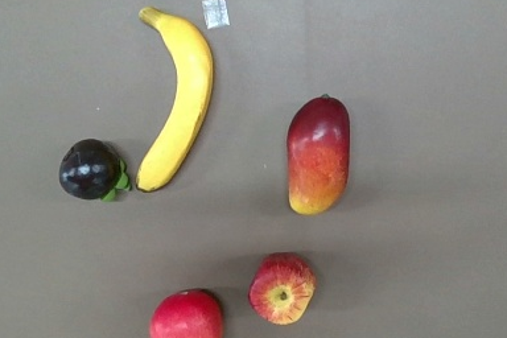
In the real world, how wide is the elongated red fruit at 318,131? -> ~0.060 m
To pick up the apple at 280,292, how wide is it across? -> ~0.059 m
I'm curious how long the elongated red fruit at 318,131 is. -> ~0.116 m
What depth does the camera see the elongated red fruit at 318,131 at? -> ~0.497 m
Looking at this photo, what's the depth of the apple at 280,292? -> ~0.519 m
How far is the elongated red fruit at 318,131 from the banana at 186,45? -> ~0.158 m
